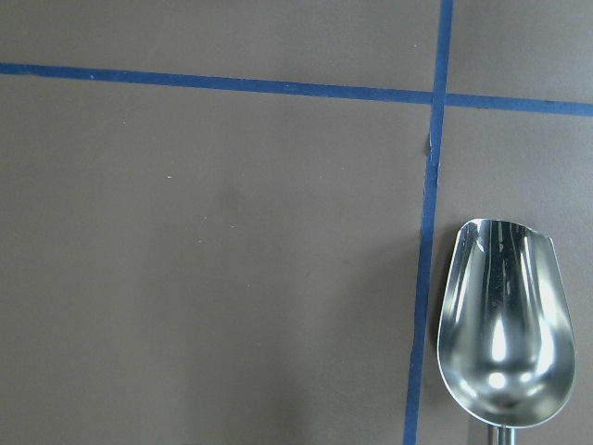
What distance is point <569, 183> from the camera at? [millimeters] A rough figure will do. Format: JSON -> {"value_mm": 342}
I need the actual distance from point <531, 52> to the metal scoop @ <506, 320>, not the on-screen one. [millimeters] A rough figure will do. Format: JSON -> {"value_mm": 214}
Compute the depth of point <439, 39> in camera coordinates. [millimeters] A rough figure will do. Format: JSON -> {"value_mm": 347}
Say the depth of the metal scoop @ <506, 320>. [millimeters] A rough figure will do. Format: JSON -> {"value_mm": 323}
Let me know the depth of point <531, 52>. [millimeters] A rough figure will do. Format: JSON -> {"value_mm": 344}
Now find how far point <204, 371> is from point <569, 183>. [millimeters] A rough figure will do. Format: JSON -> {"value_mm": 332}
